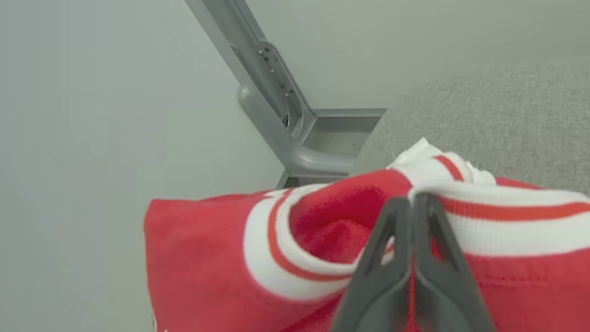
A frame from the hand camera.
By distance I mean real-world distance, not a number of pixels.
Q1. what is distance between the spot at pixel [116, 26] and the spot at pixel [59, 67]
A1. 7.9 cm

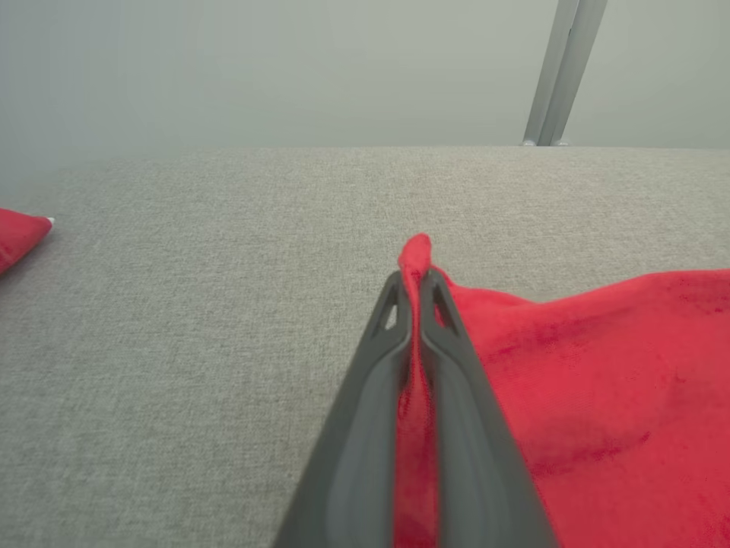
Q2. what is distance between the spot at pixel [632, 220] and the spot at pixel [68, 383]
A2. 32.5 cm

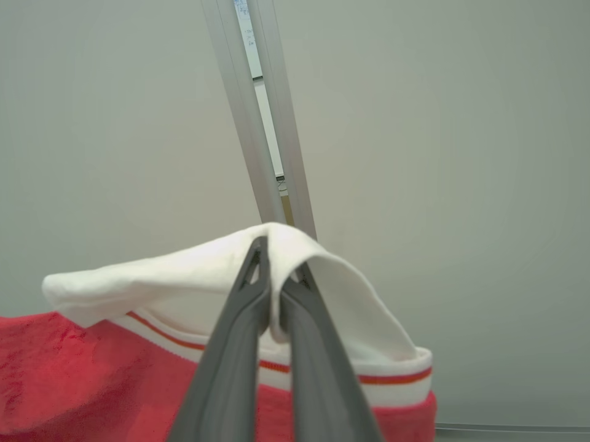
Q3. what is distance between the spot at pixel [166, 142] and the spot at pixel [409, 125]
A3. 34.6 cm

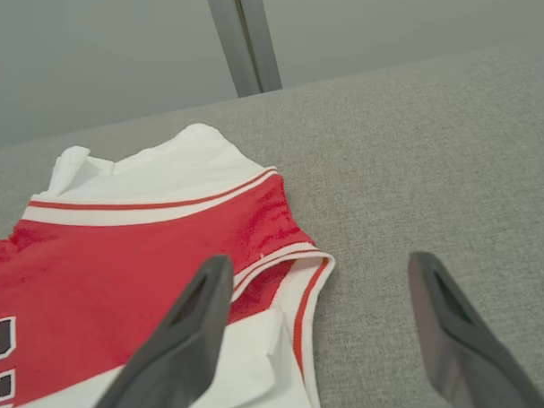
Q4. what is distance between the spot at pixel [266, 286] and the metal post at [229, 1]
A4. 56.2 cm

